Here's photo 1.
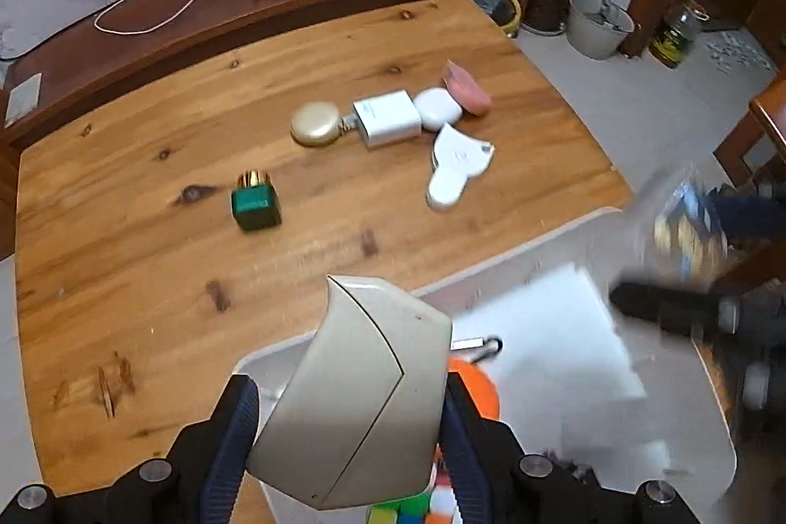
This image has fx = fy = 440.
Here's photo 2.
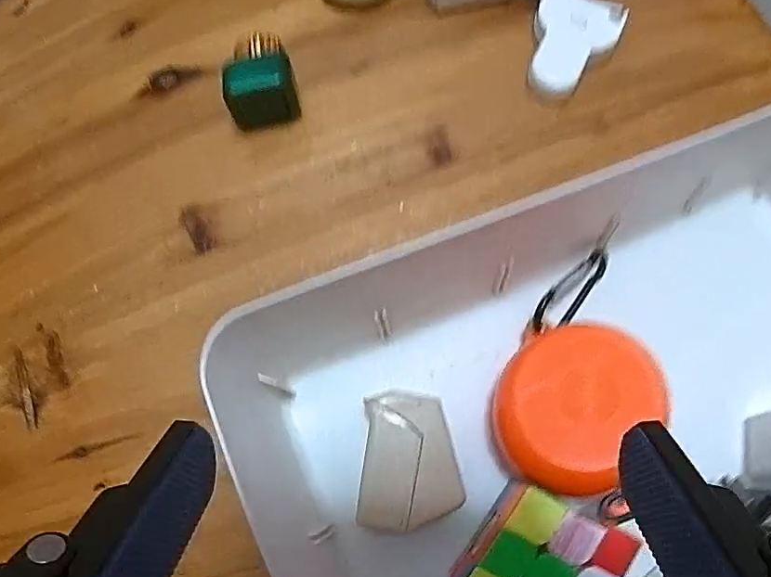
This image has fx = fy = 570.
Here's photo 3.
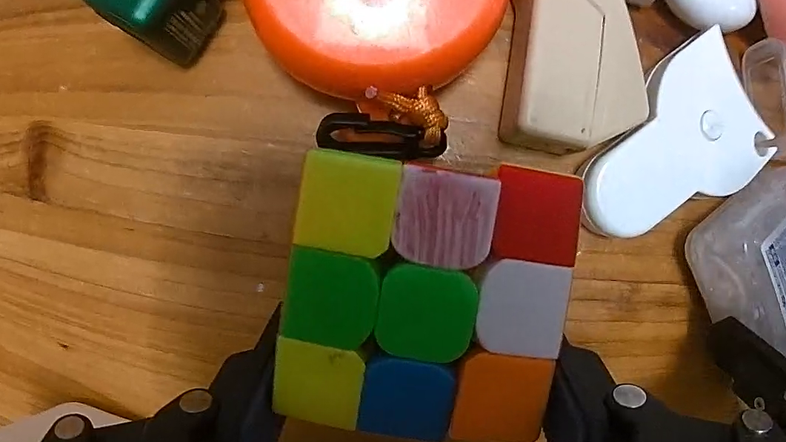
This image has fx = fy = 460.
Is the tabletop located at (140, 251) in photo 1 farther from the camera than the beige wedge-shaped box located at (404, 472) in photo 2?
Yes.
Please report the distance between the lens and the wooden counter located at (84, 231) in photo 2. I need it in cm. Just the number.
28.9
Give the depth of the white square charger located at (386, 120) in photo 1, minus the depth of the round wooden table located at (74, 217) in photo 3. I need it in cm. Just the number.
25.1
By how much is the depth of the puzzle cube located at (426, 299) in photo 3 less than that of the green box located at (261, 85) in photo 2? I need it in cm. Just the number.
19.6
